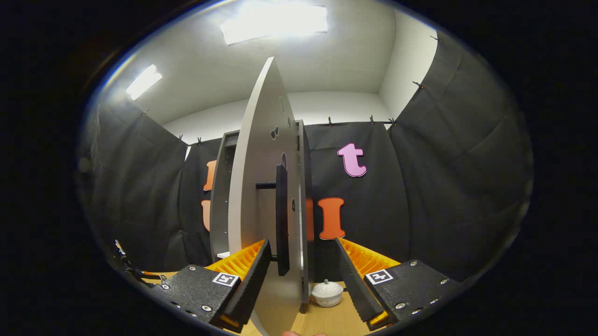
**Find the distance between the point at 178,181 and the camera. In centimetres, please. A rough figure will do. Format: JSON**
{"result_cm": 65}

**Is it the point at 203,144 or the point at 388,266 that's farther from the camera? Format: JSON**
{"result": "point at 203,144"}

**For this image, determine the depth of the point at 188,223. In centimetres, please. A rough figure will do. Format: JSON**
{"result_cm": 57}

